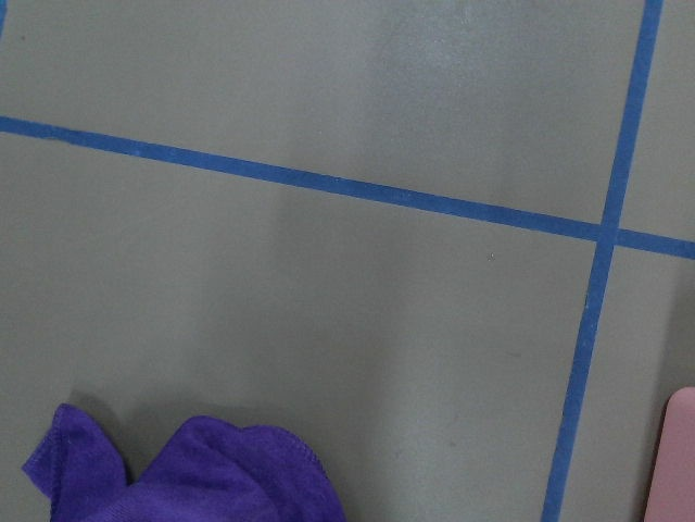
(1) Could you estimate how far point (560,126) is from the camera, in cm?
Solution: ~29.3 centimeters.
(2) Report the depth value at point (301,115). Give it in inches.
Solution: ~12.1 inches.
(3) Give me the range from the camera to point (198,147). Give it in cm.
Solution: ~31.3 centimeters.
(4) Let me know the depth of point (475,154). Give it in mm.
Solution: ~298 millimeters.
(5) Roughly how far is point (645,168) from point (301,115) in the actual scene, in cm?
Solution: ~20.4 centimeters.
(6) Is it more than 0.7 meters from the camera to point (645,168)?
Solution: No.
